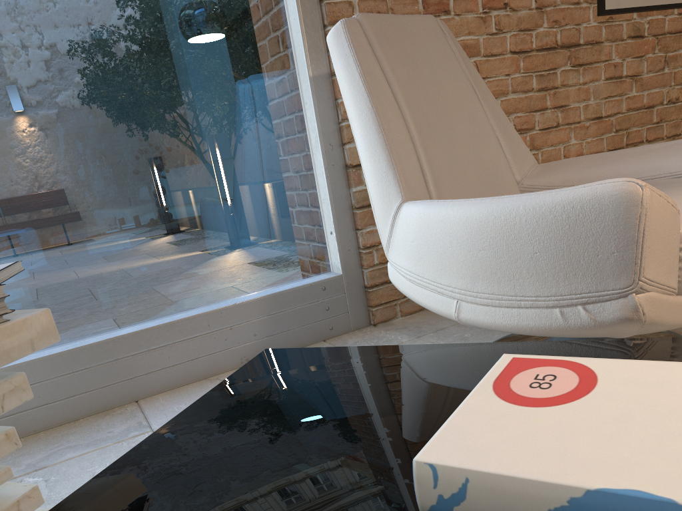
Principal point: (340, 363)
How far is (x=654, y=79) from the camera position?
103 inches

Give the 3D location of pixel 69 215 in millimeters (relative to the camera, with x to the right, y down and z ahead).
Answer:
(-818, -448, 1750)

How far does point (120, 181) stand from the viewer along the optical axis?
1.79 metres

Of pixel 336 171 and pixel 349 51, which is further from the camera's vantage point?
pixel 336 171

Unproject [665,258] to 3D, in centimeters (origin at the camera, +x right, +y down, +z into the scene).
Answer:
(57, -18, 101)

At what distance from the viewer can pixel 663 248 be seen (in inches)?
39.5

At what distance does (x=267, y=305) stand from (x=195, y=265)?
0.91 feet

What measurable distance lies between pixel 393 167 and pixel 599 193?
0.63 metres

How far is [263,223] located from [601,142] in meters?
1.59

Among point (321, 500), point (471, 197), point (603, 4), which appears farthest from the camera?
point (603, 4)

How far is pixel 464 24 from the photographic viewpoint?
211cm

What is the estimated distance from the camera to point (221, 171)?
1.93 meters

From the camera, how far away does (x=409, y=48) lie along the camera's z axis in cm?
165

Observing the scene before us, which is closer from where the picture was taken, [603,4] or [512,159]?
[512,159]

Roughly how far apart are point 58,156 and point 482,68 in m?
1.53

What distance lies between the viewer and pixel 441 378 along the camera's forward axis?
79cm

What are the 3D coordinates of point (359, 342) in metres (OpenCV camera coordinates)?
(0.07, -0.07, 2.09)

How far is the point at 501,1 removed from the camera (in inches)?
84.9

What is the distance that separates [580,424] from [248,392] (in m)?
0.50

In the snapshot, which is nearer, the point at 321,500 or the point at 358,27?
the point at 321,500

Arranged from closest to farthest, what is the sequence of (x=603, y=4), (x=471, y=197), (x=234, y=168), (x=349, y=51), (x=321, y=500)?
(x=321, y=500) < (x=349, y=51) < (x=471, y=197) < (x=234, y=168) < (x=603, y=4)

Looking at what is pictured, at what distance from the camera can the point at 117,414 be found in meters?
1.83

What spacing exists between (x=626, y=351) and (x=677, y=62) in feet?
8.52
